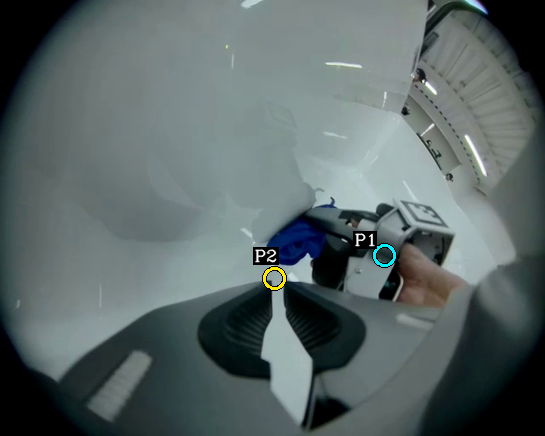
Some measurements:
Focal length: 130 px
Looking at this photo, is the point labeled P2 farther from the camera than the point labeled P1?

yes

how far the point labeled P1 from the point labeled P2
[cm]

about 21.4 centimeters

